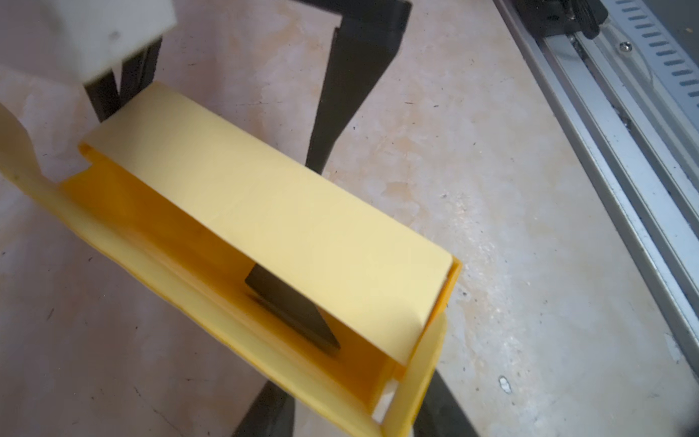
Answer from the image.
Could you estimate how far point <11, 378> is from the camera in mm? Answer in a sentence.
Looking through the camera, point <11, 378> is about 202mm away.
nearer the camera? point <542, 80> or point <244, 159>
Answer in a sentence.
Between point <542, 80> and point <244, 159>, the one more in the foreground is point <244, 159>.
What is the true 3D distance from point <368, 209> to point <542, 80> in mm? Answer in a sentence.
Between point <368, 209> and point <542, 80>, the distance is 246mm.
Estimate the distance from the camera to point <124, 339>. [mm] Answer in a sentence.
The z-distance from the camera to point <124, 339> is 208mm.
So which is further, point <368, 209> or point <601, 387>? Answer in a sentence.
Checking point <368, 209> against point <601, 387>, the farther from the camera turns out to be point <601, 387>.
